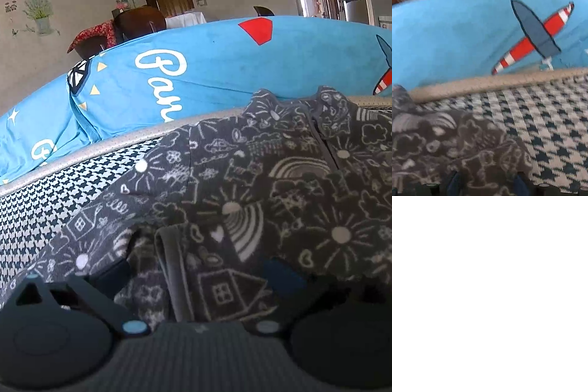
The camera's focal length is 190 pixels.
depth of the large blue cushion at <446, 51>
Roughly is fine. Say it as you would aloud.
Thirty-one centimetres
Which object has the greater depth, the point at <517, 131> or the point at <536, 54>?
The point at <536, 54>
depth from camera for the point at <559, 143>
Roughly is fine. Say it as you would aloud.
Twenty centimetres
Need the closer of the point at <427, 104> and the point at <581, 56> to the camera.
The point at <427, 104>
